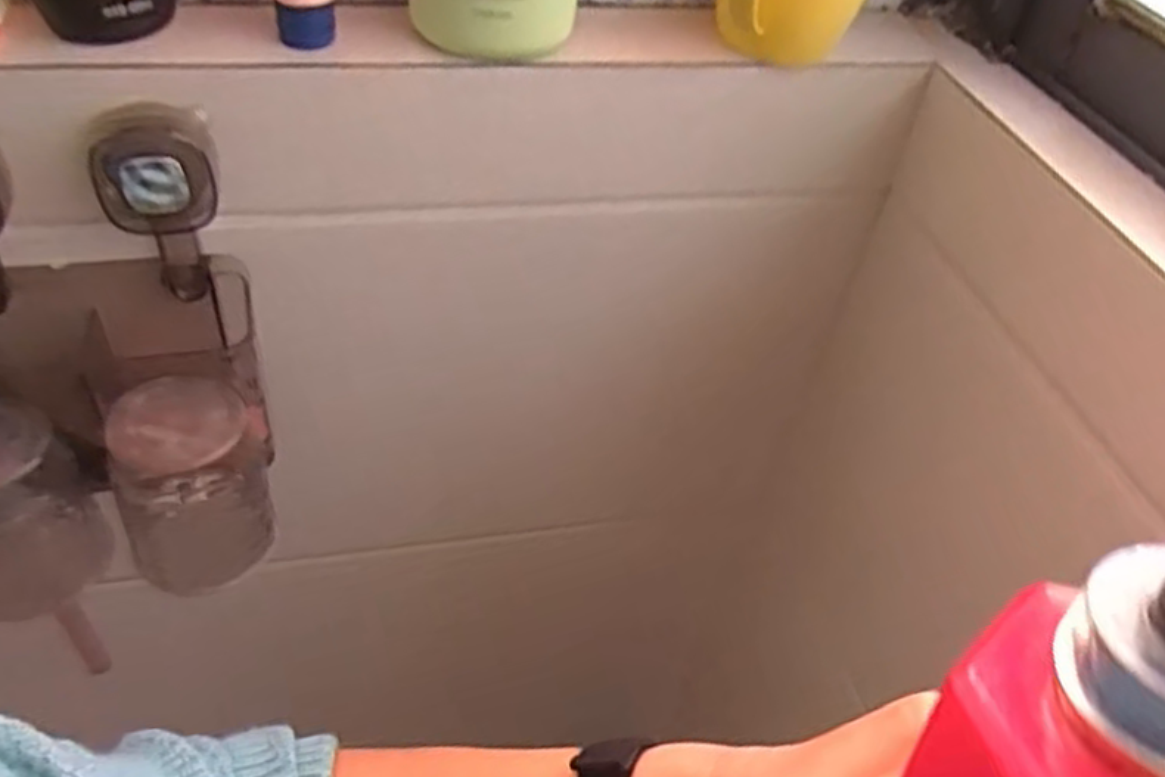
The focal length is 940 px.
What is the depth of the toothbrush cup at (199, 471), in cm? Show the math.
Opposite edges: (188, 376), (188, 596)
Actual size: about 11.3 cm
Apparent size = 596 - 376 = 220 px
Depth = focal length * actual size / apparent size = 940 * 11.3 / 220 = 48.3 cm
